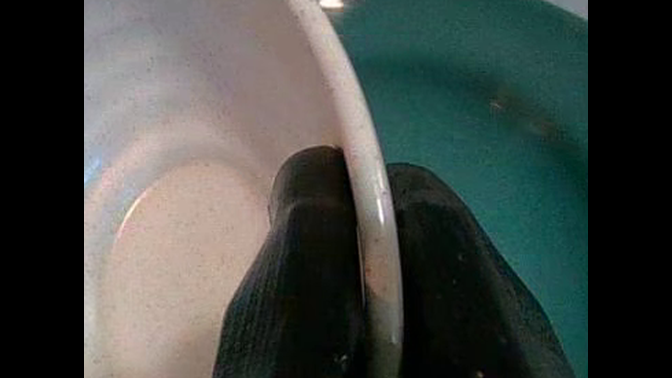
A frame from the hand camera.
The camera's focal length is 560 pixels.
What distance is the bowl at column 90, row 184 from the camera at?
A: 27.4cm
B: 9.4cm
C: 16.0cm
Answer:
C
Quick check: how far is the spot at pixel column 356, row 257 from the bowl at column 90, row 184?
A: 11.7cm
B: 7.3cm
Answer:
A
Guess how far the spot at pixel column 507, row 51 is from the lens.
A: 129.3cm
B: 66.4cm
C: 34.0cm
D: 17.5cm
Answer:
D
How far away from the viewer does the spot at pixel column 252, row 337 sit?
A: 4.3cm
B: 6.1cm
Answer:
B
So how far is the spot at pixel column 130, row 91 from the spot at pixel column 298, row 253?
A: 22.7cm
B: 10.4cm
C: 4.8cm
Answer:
B
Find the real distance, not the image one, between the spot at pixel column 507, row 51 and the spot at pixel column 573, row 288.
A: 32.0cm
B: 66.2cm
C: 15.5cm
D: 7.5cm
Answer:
D
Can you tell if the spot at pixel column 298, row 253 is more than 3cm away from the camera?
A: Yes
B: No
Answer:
A
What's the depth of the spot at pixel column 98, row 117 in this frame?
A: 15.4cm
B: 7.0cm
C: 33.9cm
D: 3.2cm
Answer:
A
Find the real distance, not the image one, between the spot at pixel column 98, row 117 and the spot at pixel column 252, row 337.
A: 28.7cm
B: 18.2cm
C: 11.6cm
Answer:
C
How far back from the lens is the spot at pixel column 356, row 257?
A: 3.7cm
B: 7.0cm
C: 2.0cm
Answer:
B
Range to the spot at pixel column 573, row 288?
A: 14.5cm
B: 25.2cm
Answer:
A
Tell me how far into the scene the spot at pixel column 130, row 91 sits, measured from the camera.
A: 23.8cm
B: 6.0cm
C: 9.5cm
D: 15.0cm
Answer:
D
